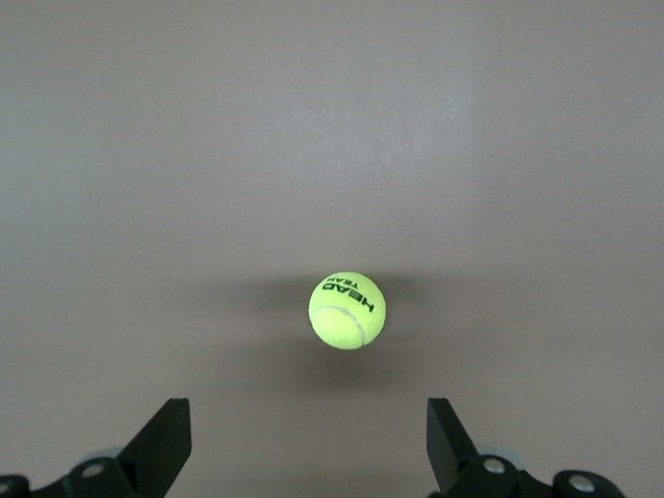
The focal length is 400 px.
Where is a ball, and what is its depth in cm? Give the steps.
Pixel: (348, 310)
Endpoints: (308, 311), (386, 311)
Size in the image = 386 − 308 = 78 px
Physical size ≈ 6.5 cm
Distance = focal length × physical size / size in the image = 400 × 6.5 / 78 = 33.3 cm
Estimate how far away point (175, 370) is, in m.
0.393
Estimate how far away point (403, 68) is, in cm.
34.9
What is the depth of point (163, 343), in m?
0.390
